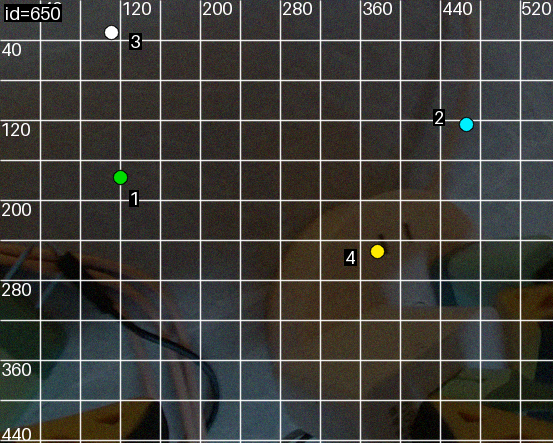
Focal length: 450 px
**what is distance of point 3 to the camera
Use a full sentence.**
From the lens, point 3 is about 15.5 centimetres away.

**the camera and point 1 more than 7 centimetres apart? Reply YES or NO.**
YES.

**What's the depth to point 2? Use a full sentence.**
Point 2 appears at a camera distance of 23.1 centimetres.

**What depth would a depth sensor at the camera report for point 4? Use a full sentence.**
Along the camera's viewing axis, point 4 is 15.5 centimetres out.

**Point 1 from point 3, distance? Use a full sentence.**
A string stretched from point 1 to point 3 would measure 5.9 centimetres.

